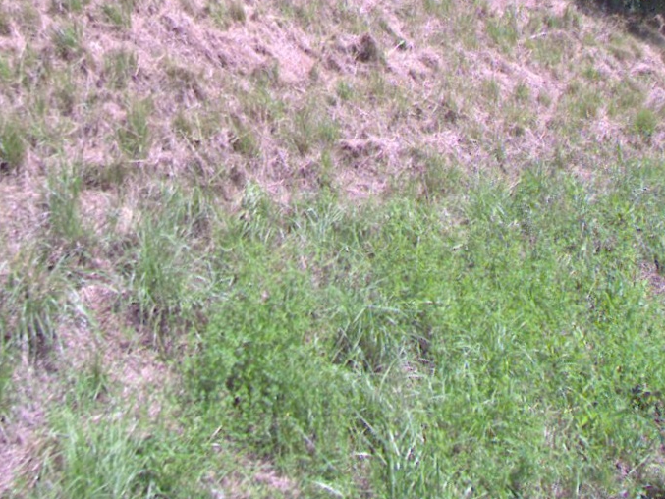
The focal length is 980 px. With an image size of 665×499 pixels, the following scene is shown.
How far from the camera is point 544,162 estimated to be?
5.29 meters

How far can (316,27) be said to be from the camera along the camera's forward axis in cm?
572

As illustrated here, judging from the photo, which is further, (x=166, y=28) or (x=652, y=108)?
(x=652, y=108)

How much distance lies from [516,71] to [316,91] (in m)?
2.06

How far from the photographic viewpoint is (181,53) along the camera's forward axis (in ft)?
15.3

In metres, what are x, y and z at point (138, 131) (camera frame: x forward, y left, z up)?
(3.84, 0.78, 0.45)

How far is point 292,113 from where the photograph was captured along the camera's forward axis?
456 centimetres

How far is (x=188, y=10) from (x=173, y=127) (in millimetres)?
1218

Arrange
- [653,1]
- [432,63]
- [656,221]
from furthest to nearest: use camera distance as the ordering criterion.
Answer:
[653,1], [432,63], [656,221]

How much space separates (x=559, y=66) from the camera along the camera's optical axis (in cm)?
709

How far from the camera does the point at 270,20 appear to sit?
540 cm

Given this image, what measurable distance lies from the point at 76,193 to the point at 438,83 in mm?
2842

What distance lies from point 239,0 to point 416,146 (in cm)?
133

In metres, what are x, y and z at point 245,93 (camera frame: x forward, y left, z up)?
(4.53, 0.41, 0.70)

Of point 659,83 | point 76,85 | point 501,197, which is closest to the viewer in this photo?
point 76,85

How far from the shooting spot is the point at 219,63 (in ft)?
15.4

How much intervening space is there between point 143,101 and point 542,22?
4.76 metres

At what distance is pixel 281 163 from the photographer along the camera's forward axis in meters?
4.26

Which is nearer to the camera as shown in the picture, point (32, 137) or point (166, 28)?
point (32, 137)

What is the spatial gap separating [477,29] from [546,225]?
2.66 m

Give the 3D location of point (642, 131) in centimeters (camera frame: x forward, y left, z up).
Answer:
(685, -209, 79)

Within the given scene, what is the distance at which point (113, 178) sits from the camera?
363 centimetres

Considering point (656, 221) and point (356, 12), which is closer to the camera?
point (656, 221)
